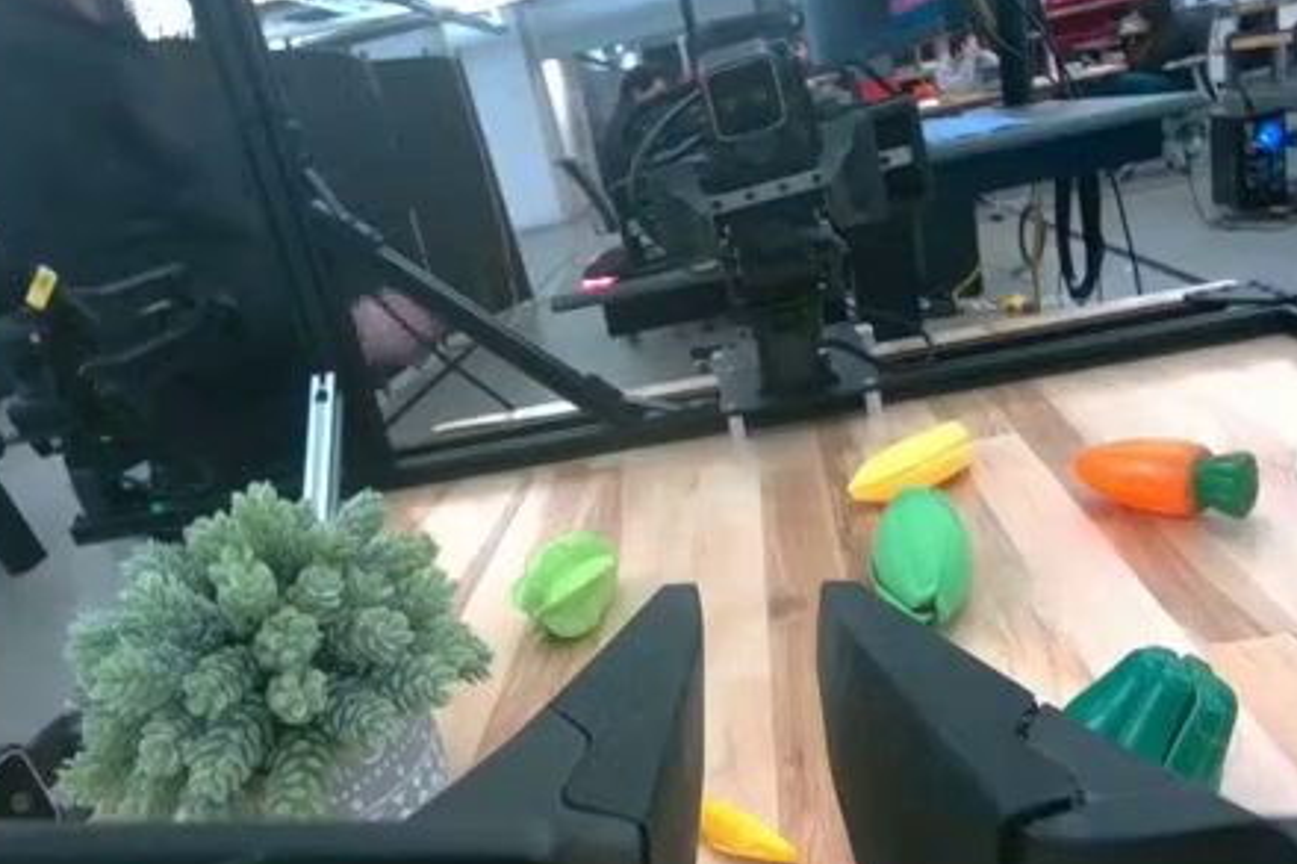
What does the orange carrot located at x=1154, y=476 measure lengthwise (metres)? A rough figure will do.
0.09 metres
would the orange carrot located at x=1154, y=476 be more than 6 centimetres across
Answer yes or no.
no
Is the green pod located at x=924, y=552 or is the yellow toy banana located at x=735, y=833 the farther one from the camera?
the green pod
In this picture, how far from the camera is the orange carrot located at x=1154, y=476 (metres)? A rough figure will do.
0.48 metres
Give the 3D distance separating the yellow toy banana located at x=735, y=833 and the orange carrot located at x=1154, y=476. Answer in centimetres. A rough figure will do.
29 centimetres
